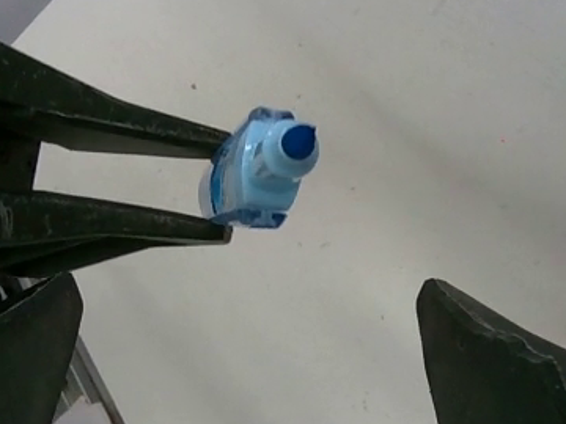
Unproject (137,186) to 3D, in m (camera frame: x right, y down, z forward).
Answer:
(-0.124, -0.022, 0.526)

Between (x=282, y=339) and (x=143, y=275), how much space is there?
0.14 m

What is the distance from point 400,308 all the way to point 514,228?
86mm

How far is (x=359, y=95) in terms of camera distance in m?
0.46

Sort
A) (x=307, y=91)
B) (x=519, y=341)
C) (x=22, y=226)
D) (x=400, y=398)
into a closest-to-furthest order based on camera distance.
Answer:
(x=519, y=341), (x=22, y=226), (x=400, y=398), (x=307, y=91)

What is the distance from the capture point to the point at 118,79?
58.2 centimetres

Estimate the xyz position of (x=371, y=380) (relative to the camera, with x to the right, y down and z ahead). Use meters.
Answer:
(0.056, 0.107, 0.387)

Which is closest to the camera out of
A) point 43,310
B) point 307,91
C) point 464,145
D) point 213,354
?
point 43,310

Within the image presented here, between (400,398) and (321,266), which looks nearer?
(400,398)

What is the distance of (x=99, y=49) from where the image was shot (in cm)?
61.0

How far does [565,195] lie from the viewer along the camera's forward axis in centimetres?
37.3

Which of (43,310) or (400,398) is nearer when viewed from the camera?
(43,310)

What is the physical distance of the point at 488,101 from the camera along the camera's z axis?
41.4cm

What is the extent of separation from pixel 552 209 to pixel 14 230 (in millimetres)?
317

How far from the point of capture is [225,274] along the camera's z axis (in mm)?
459

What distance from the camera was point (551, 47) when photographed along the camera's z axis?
40.7 cm

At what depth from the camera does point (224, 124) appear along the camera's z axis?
19.97 inches

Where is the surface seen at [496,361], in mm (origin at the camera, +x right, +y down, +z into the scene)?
(35, 25, 101)

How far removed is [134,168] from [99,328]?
0.14 m

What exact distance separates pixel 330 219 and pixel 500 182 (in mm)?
115

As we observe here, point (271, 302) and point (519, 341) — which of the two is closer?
point (519, 341)

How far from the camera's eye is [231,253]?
463 mm

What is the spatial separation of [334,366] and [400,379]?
44 millimetres
